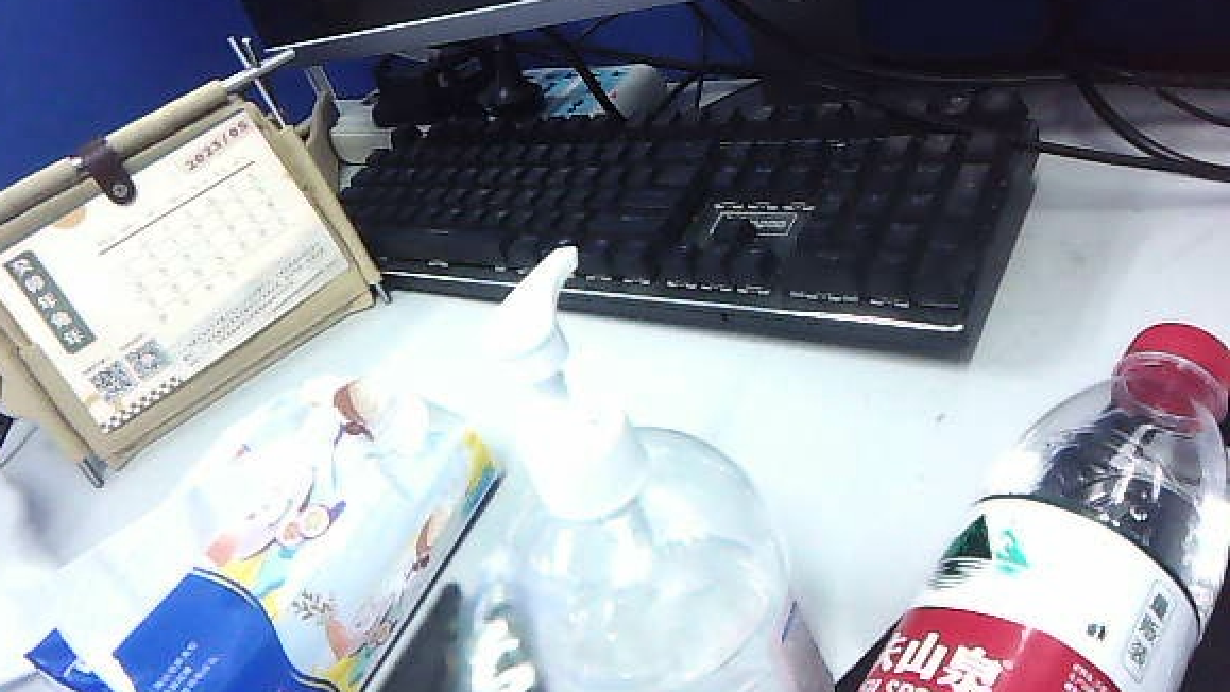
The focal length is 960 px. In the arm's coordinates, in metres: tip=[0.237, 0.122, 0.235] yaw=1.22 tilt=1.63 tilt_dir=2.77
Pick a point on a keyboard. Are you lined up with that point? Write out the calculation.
Keyboard: pixel (719, 223)
Where the gripper would land if lowered straight down: below the picture
Gap right in the picture: about 0.028 m
Gap up in the picture: about 0.357 m
Picture right, in the arm's axes = (cos(yaw), sin(yaw)) = (cos(1.22), sin(1.22)) = (0.344, 0.939)
Picture up, in the arm's axes = (-sin(yaw), cos(yaw)) = (-0.939, 0.344)
Move = gap right * picture right + gap up * picture up = 0.028 * (0.344, 0.939) + 0.357 * (-0.939, 0.344) = (-0.326, 0.149) m
New position = tip + move = (0.237, 0.122) + (-0.326, 0.149) = (-0.089, 0.271) m
Distance to move = sqrt((-0.326)^2 + 0.149^2) = 0.358 m
Lined up (within 0.02 m)? 0.358 >= 0.02, so no
